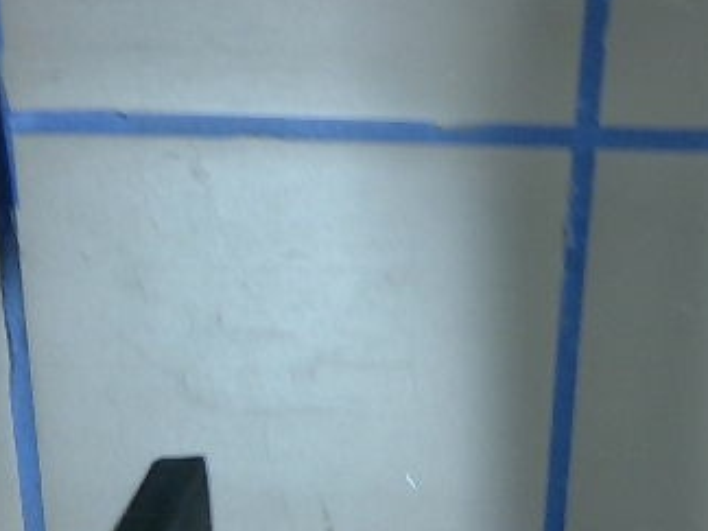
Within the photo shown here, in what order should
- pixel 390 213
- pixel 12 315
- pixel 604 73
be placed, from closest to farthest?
pixel 604 73, pixel 390 213, pixel 12 315

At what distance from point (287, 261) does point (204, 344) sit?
54 millimetres

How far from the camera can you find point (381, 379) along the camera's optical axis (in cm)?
45.2

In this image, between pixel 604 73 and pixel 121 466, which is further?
pixel 121 466

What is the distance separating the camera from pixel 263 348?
0.45 m

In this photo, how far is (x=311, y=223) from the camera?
432mm

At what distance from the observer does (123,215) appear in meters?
0.44

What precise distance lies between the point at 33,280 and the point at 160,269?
5.5 centimetres

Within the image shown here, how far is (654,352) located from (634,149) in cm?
9.1

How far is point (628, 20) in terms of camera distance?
392 mm

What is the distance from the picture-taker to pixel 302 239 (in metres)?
0.43

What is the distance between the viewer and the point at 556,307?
0.43 m

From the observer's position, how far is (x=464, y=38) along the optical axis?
1.316ft

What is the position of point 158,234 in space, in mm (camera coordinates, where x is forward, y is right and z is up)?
(441, -82, 13)

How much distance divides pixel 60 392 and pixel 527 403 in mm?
208

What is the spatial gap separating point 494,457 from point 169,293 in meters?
0.16

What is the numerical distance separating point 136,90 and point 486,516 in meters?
0.24

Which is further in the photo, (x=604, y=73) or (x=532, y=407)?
(x=532, y=407)

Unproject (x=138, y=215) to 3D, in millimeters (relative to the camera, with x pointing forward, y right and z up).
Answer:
(439, -90, 21)

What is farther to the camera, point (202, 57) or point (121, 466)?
point (121, 466)

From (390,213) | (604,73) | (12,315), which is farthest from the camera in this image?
(12,315)

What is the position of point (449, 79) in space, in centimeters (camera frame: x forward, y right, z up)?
(40.7, 3.8, 7.5)

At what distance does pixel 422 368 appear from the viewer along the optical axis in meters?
0.45
